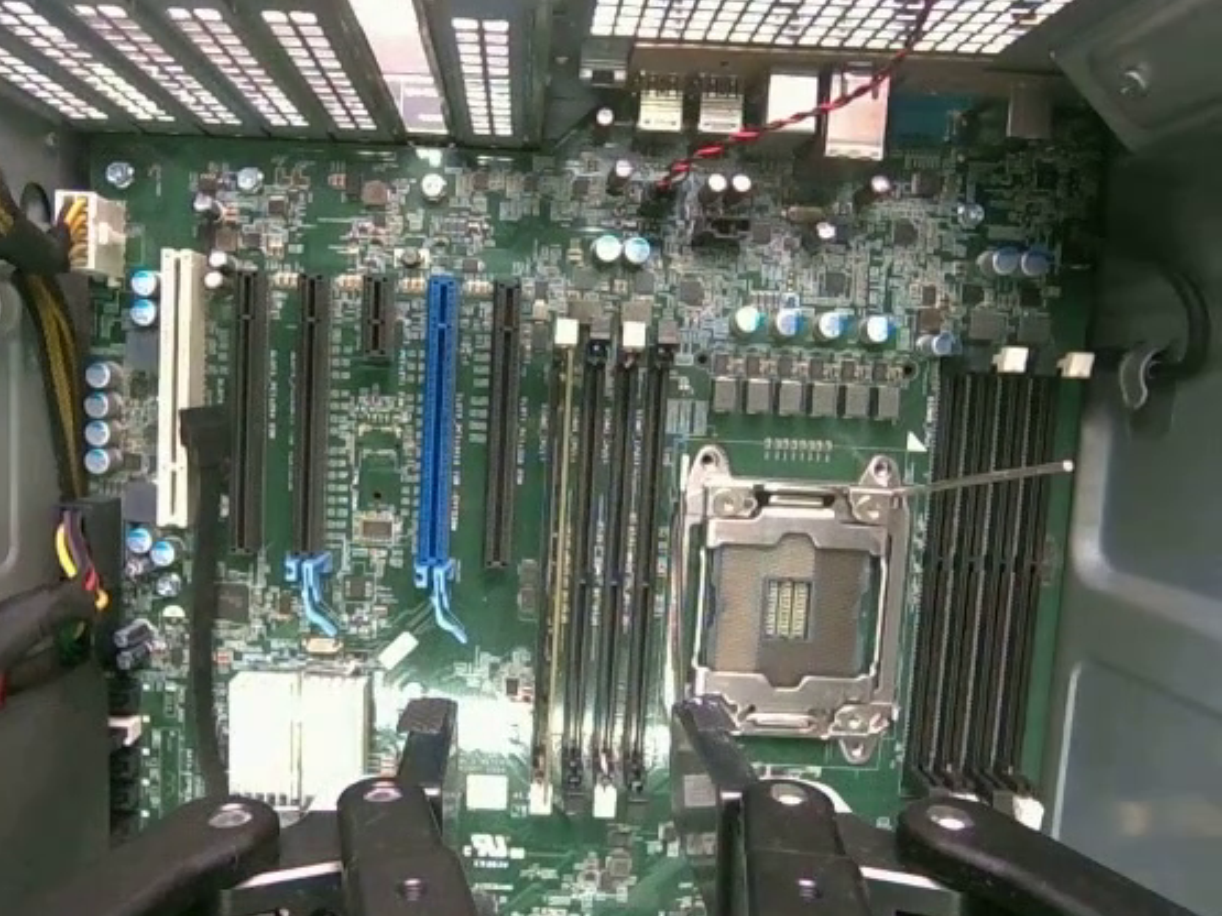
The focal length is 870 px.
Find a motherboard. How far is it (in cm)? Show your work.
Location: (573, 404)
Edge pixels: (128, 558), (1067, 516)
Apparent span = √((1067 − 128)² + (558 − 516)²) = 940 px
Physical span ≈ 30.8 cm
Depth = focal length × physical span / apparent span = 870 × 30.8 / 940 = 28.5 cm
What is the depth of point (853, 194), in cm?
27.5
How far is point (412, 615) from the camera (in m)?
0.287
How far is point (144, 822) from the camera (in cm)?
29.4
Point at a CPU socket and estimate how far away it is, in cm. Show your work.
Location: (789, 564)
Edge pixels: (776, 734), (798, 480)
Apparent span = √((798 − 776)² + (734 − 480)²) = 255 px
Physical span ≈ 8.4 cm
Depth = focal length × physical span / apparent span = 870 × 8.4 / 255 = 28.7 cm
